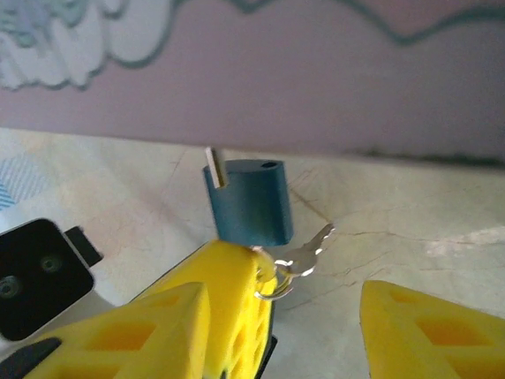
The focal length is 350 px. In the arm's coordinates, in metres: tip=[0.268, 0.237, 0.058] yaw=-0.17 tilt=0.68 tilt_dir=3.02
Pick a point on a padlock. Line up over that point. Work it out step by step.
Padlock: at (252, 204)
Where the gripper would land: (366, 215)
Gap right in the picture ≈ -0.019 m
Gap up in the picture ≈ 0.017 m
Picture right, in the arm's axes = (cos(yaw), sin(yaw)) = (cos(-0.17), sin(-0.17)) = (0.986, -0.169)
Picture up, in the arm's axes = (-sin(yaw), cos(yaw)) = (0.169, 0.986)
Move = gap right × picture right + gap up × picture up = -0.019 × (0.986, -0.169) + 0.017 × (0.169, 0.986) = (-0.016, 0.020) m
New position = tip + move = (0.268, 0.237) + (-0.016, 0.020) = (0.252, 0.257) m
Length of the move = √((-0.016)² + 0.020²) = 0.026 m
Already lined up (within 0.02 m)? 0.026 ≥ 0.02, so no
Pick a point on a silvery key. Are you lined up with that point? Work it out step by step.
Silvery key: at (309, 251)
Where the gripper would land: (366, 215)
Gap right in the picture ≈ -0.021 m
Gap up in the picture ≈ -0.025 m
Picture right, in the arm's axes = (cos(yaw), sin(yaw)) = (cos(-0.17), sin(-0.17)) = (0.986, -0.169)
Picture up, in the arm's axes = (-sin(yaw), cos(yaw)) = (0.169, 0.986)
Move = gap right × picture right + gap up × picture up = -0.021 × (0.986, -0.169) + (-0.025) × (0.169, 0.986) = (-0.025, -0.021) m
New position = tip + move = (0.268, 0.237) + (-0.025, -0.021) = (0.243, 0.216) m
Length of the move = √((-0.025)² + (-0.021)²) = 0.033 m
Lined up (within 0.02 m)? 0.033 ≥ 0.02, so no
